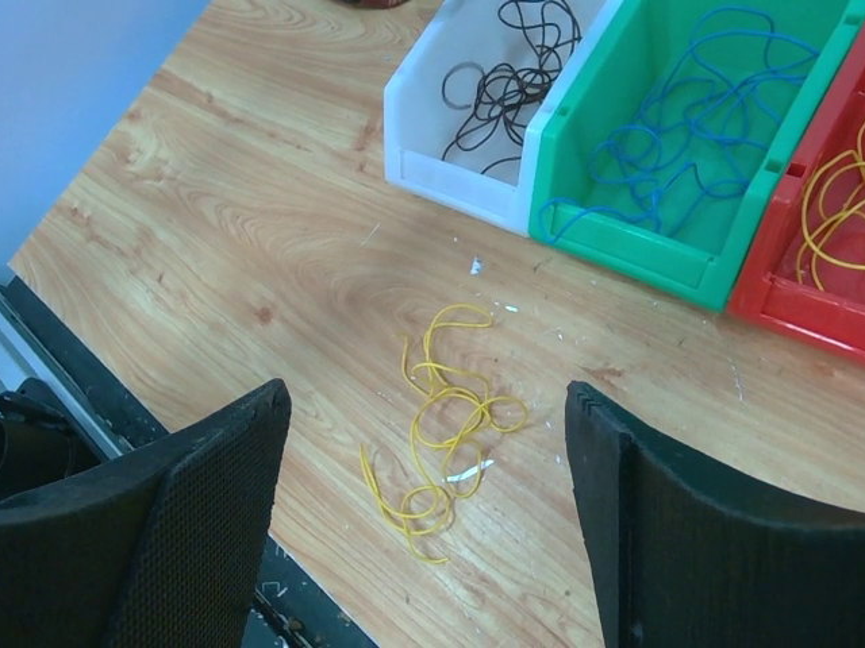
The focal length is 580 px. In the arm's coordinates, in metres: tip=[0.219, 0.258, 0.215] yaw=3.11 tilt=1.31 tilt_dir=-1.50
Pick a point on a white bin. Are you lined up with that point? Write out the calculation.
White bin: at (466, 39)
Spot straight below the gripper: (568, 496)
Offset right in the image: about -0.037 m
Offset up in the image: about 0.305 m
Image right, in the arm's axes = (cos(yaw), sin(yaw)) = (cos(3.11), sin(3.11)) = (-1.000, 0.032)
Image up, in the arm's axes = (-sin(yaw), cos(yaw)) = (-0.032, -1.000)
Move = offset right * image right + offset up * image up = -0.037 * (-1.000, 0.032) + 0.305 * (-0.032, -1.000) = (0.027, -0.306) m
Goal = tip + move = (0.219, 0.258) + (0.027, -0.306) = (0.246, -0.048) m
Length of the move = sqrt(0.027^2 + (-0.306)^2) = 0.307 m
Lined up (within 0.02 m)? 0.307 >= 0.02, so no
